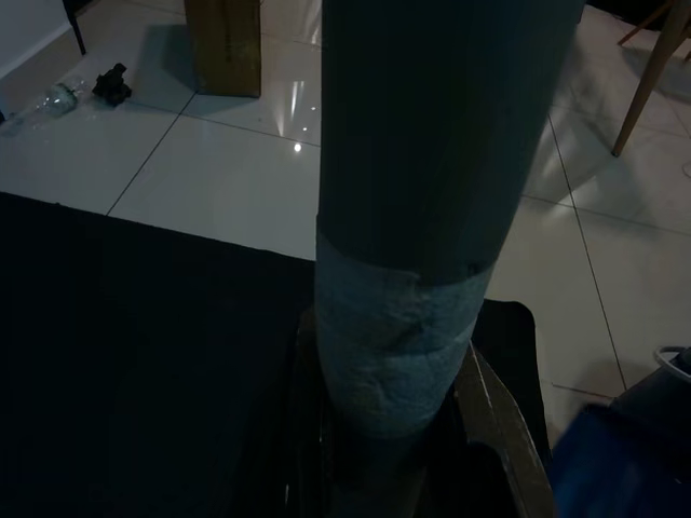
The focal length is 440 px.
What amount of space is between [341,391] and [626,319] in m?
1.042

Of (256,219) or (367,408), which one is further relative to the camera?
(256,219)

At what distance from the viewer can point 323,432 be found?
62mm

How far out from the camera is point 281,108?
43.14 inches

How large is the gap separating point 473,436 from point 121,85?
1.194 m

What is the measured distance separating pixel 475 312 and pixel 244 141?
1.019 metres

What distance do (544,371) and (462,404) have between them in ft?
2.776

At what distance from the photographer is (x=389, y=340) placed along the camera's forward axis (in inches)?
2.52

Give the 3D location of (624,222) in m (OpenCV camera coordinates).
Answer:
(0.692, -0.090, 1.103)

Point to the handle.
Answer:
(431,162)

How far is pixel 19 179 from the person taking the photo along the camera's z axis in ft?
2.785

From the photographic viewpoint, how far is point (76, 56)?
1107mm

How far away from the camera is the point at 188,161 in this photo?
0.939 metres

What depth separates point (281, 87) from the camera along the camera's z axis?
1.142 m

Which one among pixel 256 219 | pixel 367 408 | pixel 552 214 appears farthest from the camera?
pixel 552 214

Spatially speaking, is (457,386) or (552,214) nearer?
(457,386)

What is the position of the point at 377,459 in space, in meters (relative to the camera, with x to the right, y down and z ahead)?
(0.004, 0.033, 0.072)

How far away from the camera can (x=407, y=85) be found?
53 millimetres
